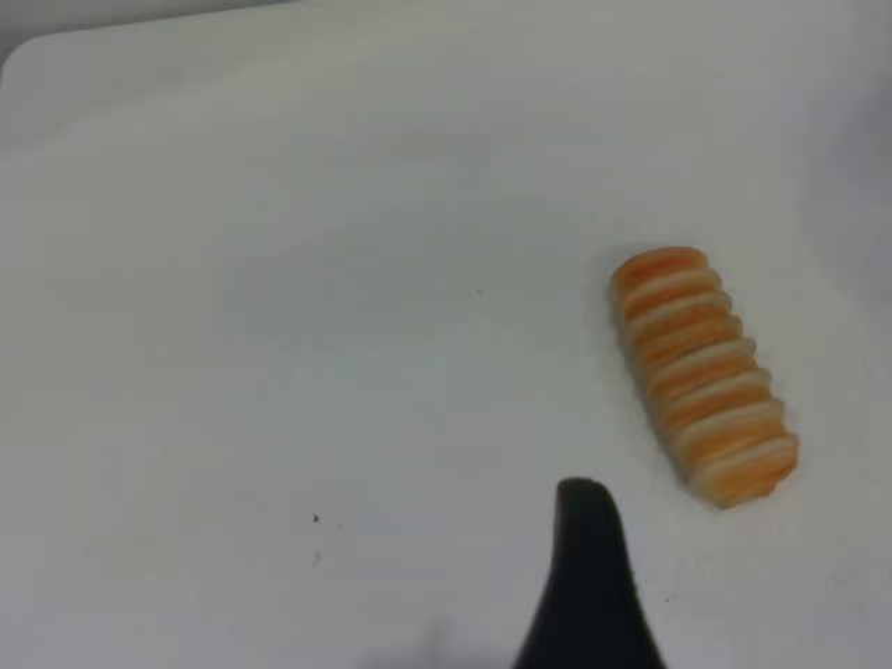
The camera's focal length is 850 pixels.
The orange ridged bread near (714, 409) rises 4.2 centimetres from the tabletop.
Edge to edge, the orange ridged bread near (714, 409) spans 6.0 centimetres.
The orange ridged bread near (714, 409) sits 44.5 centimetres from the camera.
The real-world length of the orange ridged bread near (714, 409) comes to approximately 14.5 centimetres.
